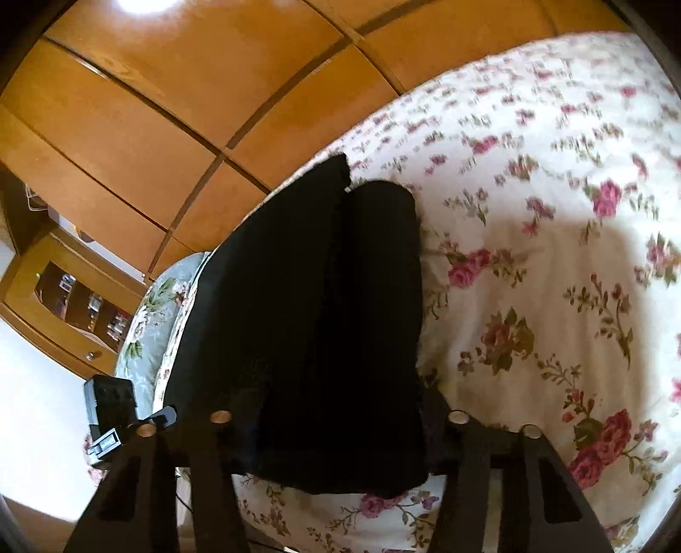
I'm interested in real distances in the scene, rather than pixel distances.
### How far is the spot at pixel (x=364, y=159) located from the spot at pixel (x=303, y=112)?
about 23.7 centimeters

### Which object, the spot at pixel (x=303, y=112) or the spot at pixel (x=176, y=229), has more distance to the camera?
the spot at pixel (x=176, y=229)

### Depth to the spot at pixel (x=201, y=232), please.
about 71.3 centimeters

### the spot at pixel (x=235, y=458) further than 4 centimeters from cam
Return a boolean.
true

